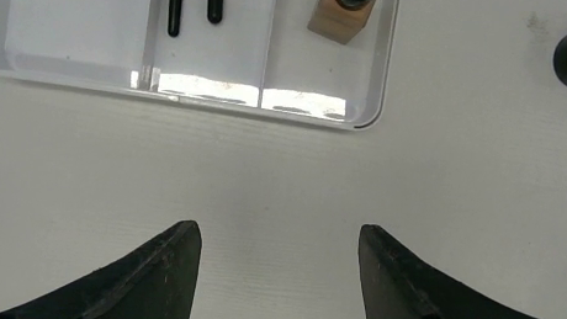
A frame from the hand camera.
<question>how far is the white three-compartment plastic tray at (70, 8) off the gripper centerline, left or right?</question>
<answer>Left: 6.1 inches.</answer>
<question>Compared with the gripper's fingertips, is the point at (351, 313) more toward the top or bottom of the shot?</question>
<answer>Bottom.</answer>
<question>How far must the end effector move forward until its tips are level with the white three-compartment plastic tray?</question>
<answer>Around 8.7 inches.</answer>
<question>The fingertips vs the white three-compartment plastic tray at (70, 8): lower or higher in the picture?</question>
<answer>Lower.</answer>
